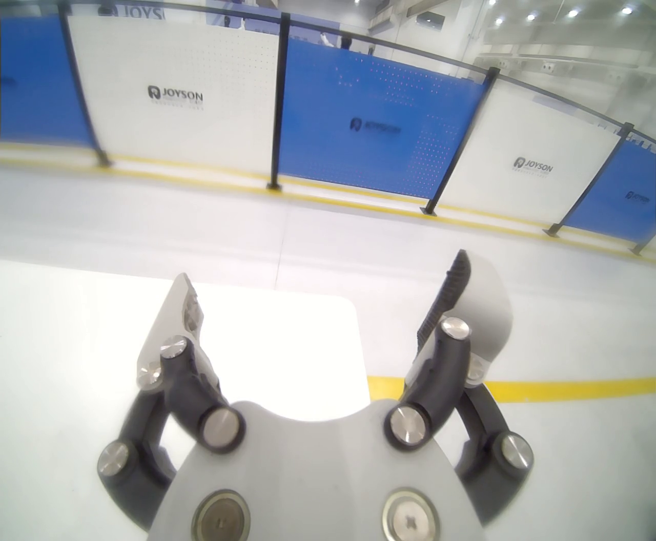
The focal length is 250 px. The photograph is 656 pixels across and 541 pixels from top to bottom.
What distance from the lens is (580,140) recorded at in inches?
76.72

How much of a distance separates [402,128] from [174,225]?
1.782m

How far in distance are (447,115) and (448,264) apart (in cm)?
114.9

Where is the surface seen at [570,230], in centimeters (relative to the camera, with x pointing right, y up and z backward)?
(274.1, 32.9, -256.6)

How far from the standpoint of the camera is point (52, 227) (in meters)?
1.351

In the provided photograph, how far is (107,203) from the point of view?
5.167 ft

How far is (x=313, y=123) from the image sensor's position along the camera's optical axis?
184.3 cm

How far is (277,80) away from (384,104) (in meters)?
0.781

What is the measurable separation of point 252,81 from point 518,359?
2.351 m

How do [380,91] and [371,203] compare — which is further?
[371,203]

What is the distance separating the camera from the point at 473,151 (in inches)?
79.83

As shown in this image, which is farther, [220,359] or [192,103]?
[192,103]

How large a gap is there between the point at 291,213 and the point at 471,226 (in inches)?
64.13

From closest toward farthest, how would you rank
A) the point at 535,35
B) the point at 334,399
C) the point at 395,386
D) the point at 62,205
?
the point at 334,399 → the point at 395,386 → the point at 62,205 → the point at 535,35

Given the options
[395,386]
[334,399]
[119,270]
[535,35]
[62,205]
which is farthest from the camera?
[535,35]

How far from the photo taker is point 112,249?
1314 mm

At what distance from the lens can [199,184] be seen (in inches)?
75.25

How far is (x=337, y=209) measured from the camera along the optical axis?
200.9 centimetres

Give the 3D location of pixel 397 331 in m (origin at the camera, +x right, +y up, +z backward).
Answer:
(0.375, -0.363, -1.245)

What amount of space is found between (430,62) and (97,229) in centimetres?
243.0

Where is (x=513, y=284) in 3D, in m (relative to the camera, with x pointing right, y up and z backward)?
(1.337, -0.174, -1.681)

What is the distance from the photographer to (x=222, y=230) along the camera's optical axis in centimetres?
157.7

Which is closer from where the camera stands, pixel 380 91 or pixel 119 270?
pixel 119 270
